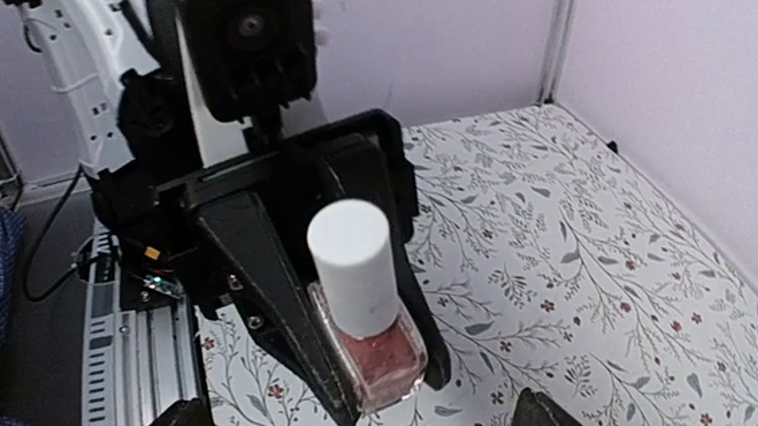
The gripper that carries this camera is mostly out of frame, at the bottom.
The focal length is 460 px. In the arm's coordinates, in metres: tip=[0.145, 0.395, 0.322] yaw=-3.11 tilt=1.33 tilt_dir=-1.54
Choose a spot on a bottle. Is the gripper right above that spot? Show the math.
Bottle: at (376, 355)
Spot straight below the gripper: below the image
Gap right in the image ≈ 0.005 m
Gap up in the image ≈ 0.019 m
Image right, in the arm's axes = (cos(yaw), sin(yaw)) = (cos(-3.11), sin(-3.11)) = (-1.000, -0.032)
Image up, in the arm's axes = (-sin(yaw), cos(yaw)) = (0.032, -1.000)
Move = gap right × image right + gap up × image up = 0.005 × (-1.000, -0.032) + 0.019 × (0.032, -1.000) = (-0.004, -0.019) m
Goal = tip + move = (0.145, 0.395) + (-0.004, -0.019) = (0.141, 0.376) m
Distance to move = √((-0.004)² + (-0.019)²) = 0.019 m
Lined up (within 0.02 m)? 0.019 < 0.02, so yes
